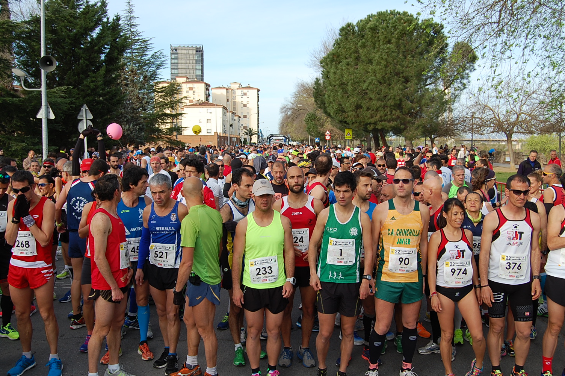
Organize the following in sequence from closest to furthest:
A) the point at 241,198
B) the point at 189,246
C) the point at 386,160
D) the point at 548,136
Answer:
the point at 189,246
the point at 241,198
the point at 386,160
the point at 548,136

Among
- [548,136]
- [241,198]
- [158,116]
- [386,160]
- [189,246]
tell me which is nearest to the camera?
[189,246]

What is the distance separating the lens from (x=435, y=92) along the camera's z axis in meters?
33.7

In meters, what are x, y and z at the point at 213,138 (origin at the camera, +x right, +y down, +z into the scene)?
(-13.33, -9.50, 79.06)

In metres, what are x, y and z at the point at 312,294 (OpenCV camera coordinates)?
(0.33, 1.16, 4.48)

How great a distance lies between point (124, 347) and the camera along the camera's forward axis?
4.84 m

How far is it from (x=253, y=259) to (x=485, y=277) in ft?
7.69

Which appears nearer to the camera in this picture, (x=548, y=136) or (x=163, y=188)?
(x=163, y=188)

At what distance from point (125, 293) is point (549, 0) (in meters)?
10.6

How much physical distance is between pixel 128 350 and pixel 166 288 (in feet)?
3.43

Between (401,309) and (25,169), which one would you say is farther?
(25,169)

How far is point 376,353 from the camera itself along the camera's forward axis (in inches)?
163

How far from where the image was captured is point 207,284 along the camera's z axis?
398 centimetres

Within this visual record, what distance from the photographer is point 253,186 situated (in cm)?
420

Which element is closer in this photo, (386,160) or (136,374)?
(136,374)

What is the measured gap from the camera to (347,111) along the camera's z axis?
37.6 m

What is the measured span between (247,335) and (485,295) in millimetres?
2389

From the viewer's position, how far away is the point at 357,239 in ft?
13.3

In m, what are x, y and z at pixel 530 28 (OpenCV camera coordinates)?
(5.73, -3.67, 9.49)

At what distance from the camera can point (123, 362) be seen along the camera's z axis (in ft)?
14.7

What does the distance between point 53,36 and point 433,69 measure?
83.2 feet

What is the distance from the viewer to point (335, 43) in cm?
4034

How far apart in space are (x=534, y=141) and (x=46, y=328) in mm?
34929
